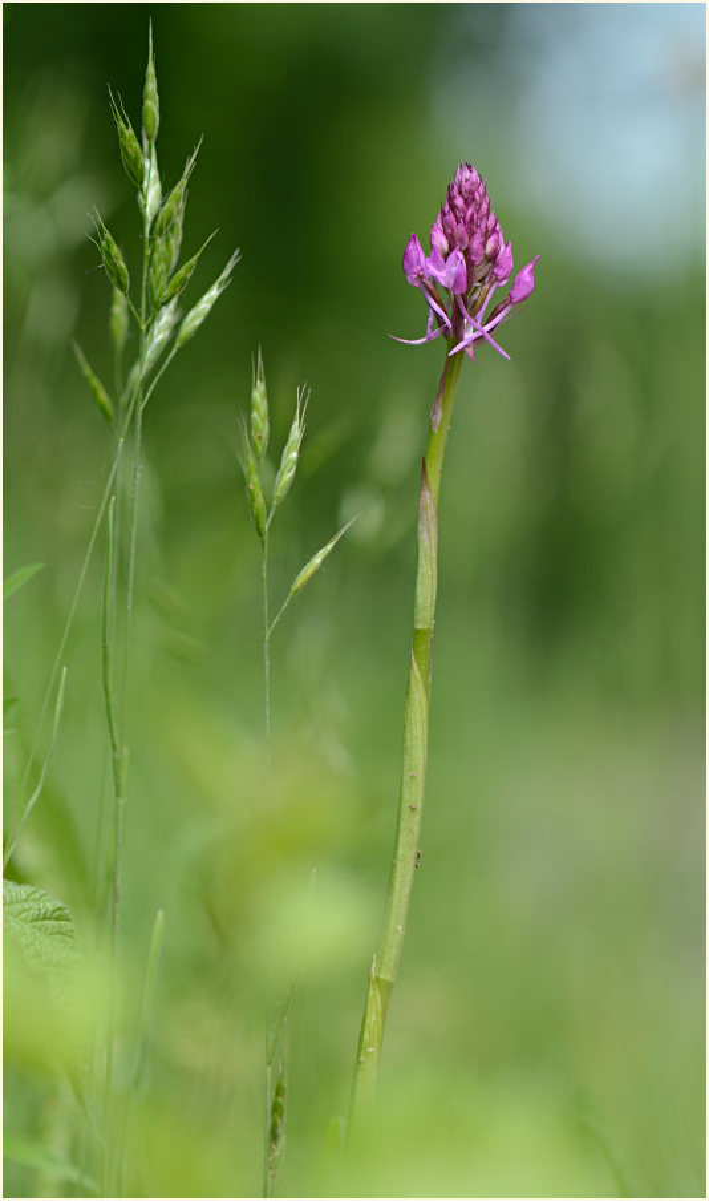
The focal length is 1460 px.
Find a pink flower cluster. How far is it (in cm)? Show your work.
Location: (465, 269)
Opposite edges: (465, 162), (468, 354)
Size in the image = sqrt((468 - 465)^2 + (354 - 162)^2) = 192 px
Actual size: about 4.3 cm
Distance = focal length * actual size / size in the image = 1460 * 4.3 / 192 = 32.7 cm
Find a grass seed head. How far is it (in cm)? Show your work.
Location: (252, 485)
Opposite edges: (242, 417), (263, 541)
Size in the image = sqrt((263 - 242)^2 + (541 - 417)^2) = 126 px
Actual size: about 3.0 cm
Distance = focal length * actual size / size in the image = 1460 * 3.0 / 126 = 34.8 cm
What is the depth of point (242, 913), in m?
0.304
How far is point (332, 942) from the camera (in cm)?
30.3
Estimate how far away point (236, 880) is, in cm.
29.8
